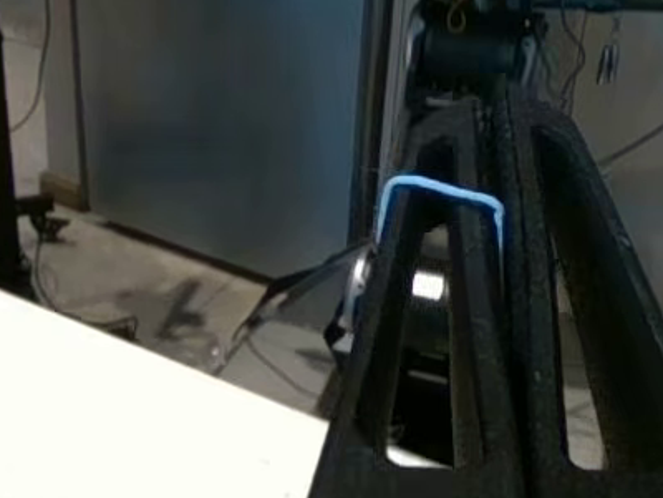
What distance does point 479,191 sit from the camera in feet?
0.33

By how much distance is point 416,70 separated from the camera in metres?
1.33

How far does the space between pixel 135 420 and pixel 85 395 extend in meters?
0.03

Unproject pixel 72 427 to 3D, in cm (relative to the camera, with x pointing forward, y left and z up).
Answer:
(57.9, 13.5, -9.3)

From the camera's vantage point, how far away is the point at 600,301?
0.318 feet

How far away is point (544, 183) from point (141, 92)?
1931 mm

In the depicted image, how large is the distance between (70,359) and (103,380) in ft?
0.10

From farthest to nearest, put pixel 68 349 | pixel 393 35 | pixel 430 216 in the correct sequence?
pixel 393 35, pixel 68 349, pixel 430 216

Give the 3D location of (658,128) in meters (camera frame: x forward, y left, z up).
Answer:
(1.537, -0.484, 0.178)

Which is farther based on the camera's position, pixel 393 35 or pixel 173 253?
pixel 173 253

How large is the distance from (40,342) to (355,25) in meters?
1.14

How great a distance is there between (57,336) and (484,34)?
0.80m

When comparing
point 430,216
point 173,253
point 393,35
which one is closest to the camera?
point 430,216

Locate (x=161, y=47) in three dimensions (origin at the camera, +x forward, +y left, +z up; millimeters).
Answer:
(1899, 300, 360)

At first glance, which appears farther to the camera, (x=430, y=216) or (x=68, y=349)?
(x=68, y=349)

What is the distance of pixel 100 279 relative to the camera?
205.3 cm

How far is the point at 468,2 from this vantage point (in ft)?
4.22

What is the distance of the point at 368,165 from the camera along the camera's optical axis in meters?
1.79

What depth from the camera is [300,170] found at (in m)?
1.87

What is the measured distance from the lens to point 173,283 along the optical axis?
204.3cm

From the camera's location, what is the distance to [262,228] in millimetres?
1984
